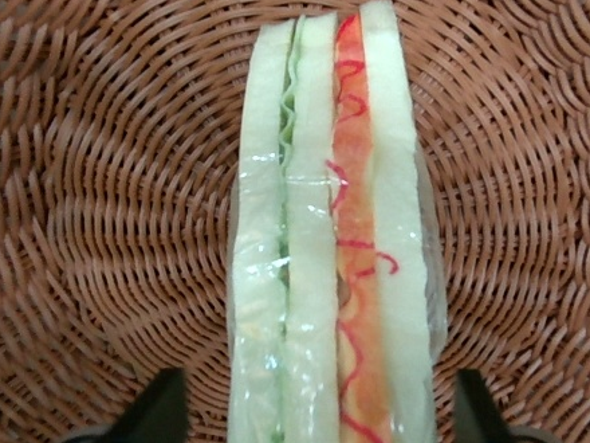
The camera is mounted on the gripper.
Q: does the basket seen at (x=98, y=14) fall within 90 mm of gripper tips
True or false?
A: False.
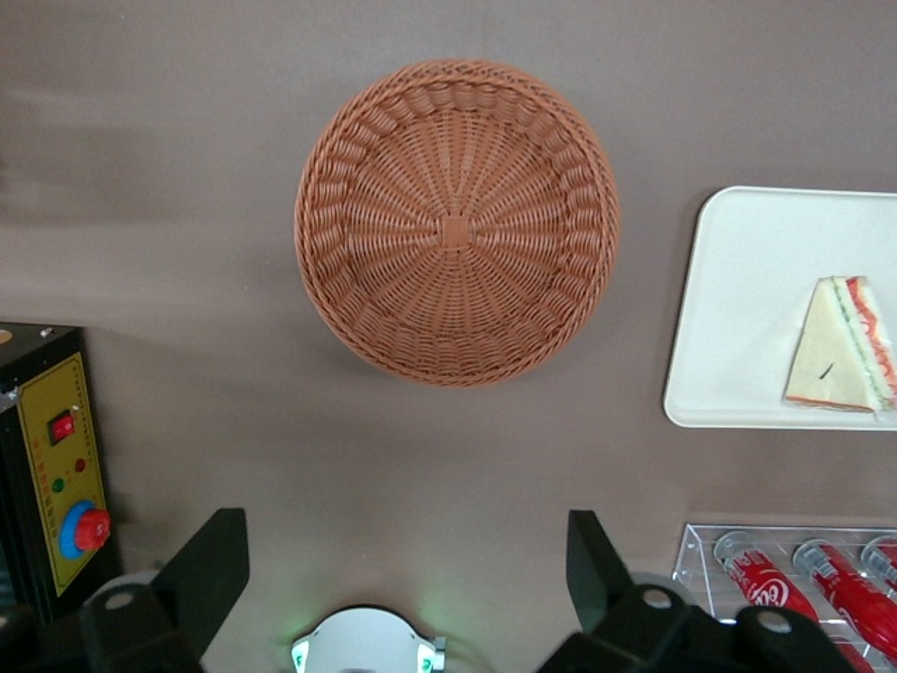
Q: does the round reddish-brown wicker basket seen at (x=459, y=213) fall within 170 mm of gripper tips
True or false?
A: False.
